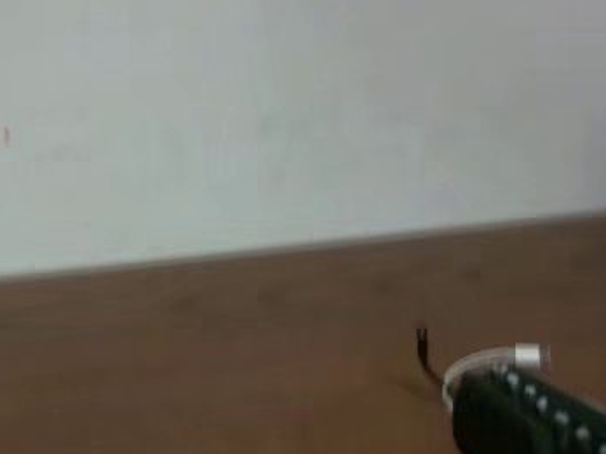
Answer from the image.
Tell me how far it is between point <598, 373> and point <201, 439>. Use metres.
0.296

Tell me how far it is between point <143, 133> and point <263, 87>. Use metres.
0.136

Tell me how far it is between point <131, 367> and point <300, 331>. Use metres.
0.151

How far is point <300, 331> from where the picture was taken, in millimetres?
515

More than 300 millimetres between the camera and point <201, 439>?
Yep.

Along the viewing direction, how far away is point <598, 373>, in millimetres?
463

